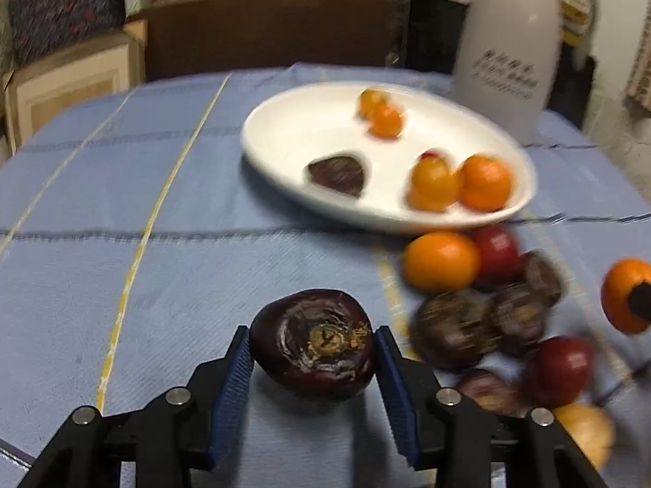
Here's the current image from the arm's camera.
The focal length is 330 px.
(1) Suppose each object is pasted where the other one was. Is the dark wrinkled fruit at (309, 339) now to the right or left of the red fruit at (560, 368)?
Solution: Right
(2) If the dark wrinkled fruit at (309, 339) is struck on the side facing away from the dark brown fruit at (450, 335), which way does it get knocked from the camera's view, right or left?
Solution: Right
